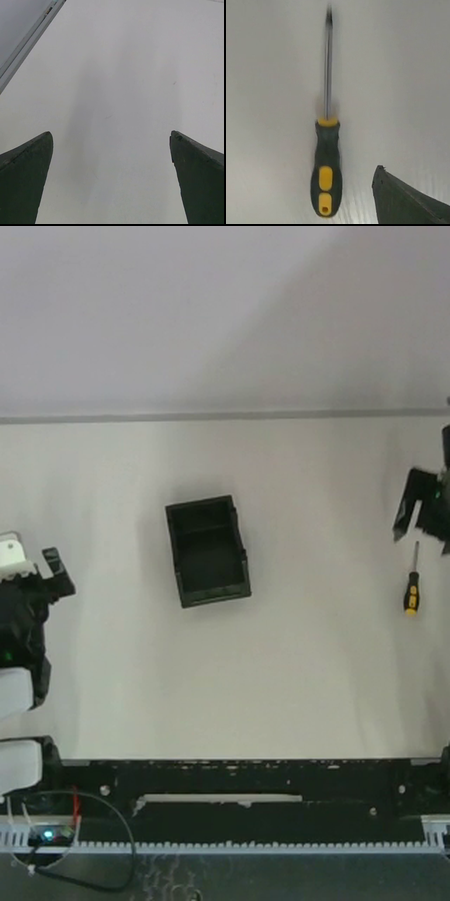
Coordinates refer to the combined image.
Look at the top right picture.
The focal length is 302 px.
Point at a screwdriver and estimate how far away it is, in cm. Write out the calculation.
Location: (327, 171)
Endpoints: (326, 16), (326, 217)
Size in pixels = 217 - 16 = 201 px
Actual size: about 15.0 cm
Depth = focal length * actual size / size in pixels = 302 * 15.0 / 201 = 22.5 cm
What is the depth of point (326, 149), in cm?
22.8
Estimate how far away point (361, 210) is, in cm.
26.5
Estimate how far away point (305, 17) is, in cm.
19.2
